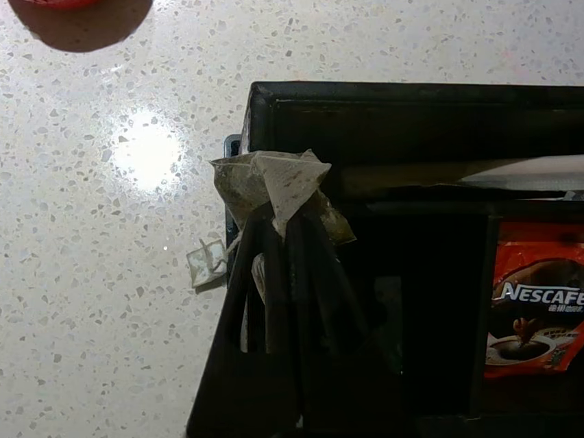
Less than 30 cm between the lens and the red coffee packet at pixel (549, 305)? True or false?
true
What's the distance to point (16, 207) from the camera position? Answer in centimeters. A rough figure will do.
19 cm
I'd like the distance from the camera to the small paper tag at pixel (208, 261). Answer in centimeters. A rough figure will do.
21 cm
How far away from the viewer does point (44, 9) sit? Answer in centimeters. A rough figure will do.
21 cm
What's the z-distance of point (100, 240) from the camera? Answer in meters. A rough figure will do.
0.20 m
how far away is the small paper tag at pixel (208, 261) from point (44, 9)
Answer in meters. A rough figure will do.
0.15 m
